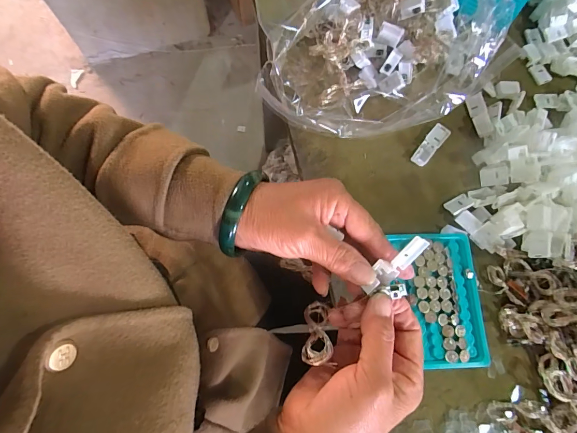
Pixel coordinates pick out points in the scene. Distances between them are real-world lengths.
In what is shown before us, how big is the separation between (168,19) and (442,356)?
1.218 m

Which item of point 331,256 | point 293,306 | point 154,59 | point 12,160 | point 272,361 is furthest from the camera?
point 154,59

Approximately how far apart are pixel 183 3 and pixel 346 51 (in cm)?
92.6

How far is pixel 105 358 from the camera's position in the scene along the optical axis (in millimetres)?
197

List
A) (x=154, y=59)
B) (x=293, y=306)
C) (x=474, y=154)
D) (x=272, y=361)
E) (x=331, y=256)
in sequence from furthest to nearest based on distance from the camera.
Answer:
1. (x=154, y=59)
2. (x=293, y=306)
3. (x=272, y=361)
4. (x=474, y=154)
5. (x=331, y=256)

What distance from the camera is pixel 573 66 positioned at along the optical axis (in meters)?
0.428

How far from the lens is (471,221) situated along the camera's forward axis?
382 mm

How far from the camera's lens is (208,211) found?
0.248 meters

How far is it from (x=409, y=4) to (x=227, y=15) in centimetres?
104.9

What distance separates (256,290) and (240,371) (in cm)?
13.7

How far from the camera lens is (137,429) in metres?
0.182

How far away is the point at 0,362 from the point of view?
0.542ft

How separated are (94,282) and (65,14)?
3.811ft

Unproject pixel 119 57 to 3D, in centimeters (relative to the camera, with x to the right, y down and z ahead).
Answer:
(-57.8, -54.6, 119.2)

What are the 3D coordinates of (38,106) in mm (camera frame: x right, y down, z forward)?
(-189, -83, 262)

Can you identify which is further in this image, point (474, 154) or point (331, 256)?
point (474, 154)

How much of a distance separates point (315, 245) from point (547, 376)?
0.283 m

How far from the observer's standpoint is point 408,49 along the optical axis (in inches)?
15.93

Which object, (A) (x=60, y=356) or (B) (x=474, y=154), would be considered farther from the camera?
(B) (x=474, y=154)

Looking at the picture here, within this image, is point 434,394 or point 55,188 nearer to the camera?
point 55,188

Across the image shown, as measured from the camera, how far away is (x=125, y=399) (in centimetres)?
18.9

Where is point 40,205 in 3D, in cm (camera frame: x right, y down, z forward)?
(-12.9, -0.6, 18.0)

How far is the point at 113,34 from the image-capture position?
3.655 feet
